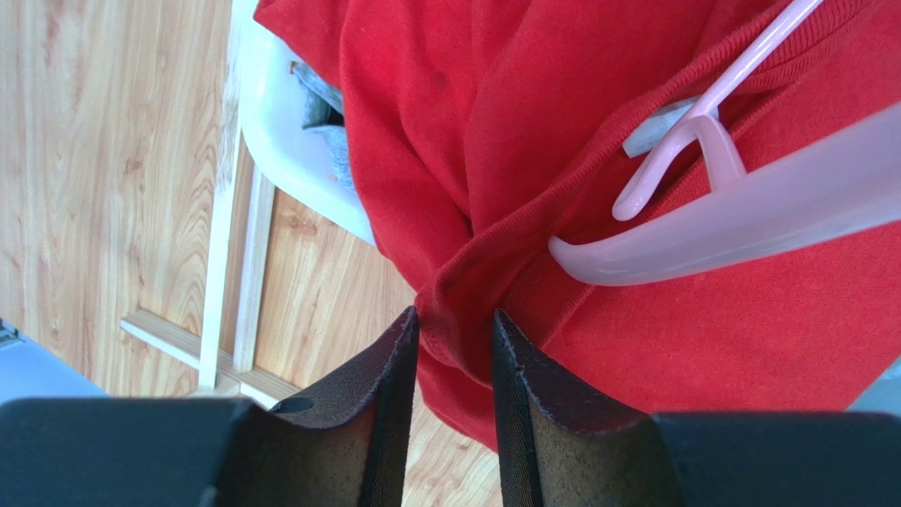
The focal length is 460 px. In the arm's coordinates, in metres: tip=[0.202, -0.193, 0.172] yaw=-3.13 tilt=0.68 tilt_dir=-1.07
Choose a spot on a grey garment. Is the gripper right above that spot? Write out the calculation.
Grey garment: pixel (324, 104)
Going straight down, the gripper lands at: (454, 316)
Error right in the picture ≈ -0.102 m
Error up in the picture ≈ 0.069 m
Picture right, in the arm's axes = (cos(yaw), sin(yaw)) = (cos(-3.13), sin(-3.13)) = (-1.000, -0.012)
Picture up, in the arm's axes = (-sin(yaw), cos(yaw)) = (0.012, -1.000)
Move = error right × picture right + error up × picture up = -0.102 × (-1.000, -0.012) + 0.069 × (0.012, -1.000) = (0.103, -0.068) m
New position = tip + move = (0.202, -0.193) + (0.103, -0.068) = (0.305, -0.261) m
Length of the move = √(0.103² + (-0.068)²) = 0.123 m
Lined up (within 0.02 m)? 0.123 ≥ 0.02, so no
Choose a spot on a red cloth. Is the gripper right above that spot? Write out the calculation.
Red cloth: pixel (502, 90)
Going straight down, the gripper lands at: (454, 316)
Error right in the picture ≈ 0.009 m
Error up in the picture ≈ 0.071 m
Picture right, in the arm's axes = (cos(yaw), sin(yaw)) = (cos(-3.13), sin(-3.13)) = (-1.000, -0.012)
Picture up, in the arm's axes = (-sin(yaw), cos(yaw)) = (0.012, -1.000)
Move = error right × picture right + error up × picture up = 0.009 × (-1.000, -0.012) + 0.071 × (0.012, -1.000) = (-0.008, -0.071) m
New position = tip + move = (0.202, -0.193) + (-0.008, -0.071) = (0.194, -0.264) m
Length of the move = √((-0.008)² + (-0.071)²) = 0.071 m
Lined up (within 0.02 m)? 0.071 ≥ 0.02, so no
